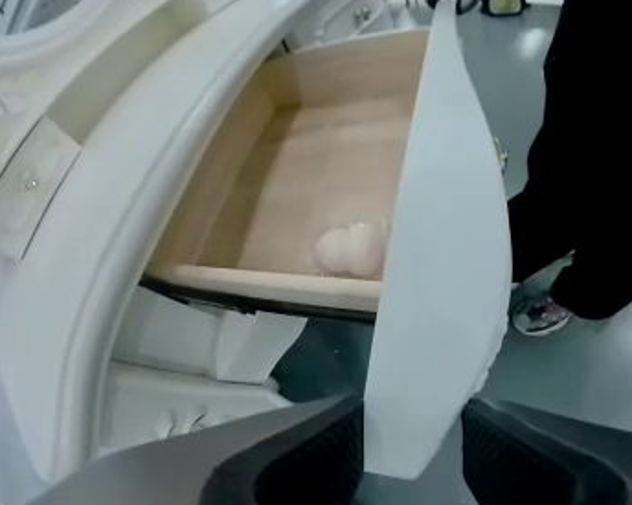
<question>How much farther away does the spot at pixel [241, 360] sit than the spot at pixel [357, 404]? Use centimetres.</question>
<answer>About 19.8 centimeters.</answer>
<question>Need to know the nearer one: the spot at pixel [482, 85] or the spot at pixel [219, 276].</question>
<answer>The spot at pixel [219, 276].</answer>
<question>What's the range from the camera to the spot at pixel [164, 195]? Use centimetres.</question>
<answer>About 18.5 centimeters.</answer>
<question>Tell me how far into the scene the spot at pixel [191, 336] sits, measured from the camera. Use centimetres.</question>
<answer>About 27.3 centimeters.</answer>
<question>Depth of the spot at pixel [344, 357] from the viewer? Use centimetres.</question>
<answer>About 83.1 centimeters.</answer>
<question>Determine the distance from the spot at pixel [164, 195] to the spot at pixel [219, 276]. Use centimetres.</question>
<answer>About 6.4 centimeters.</answer>
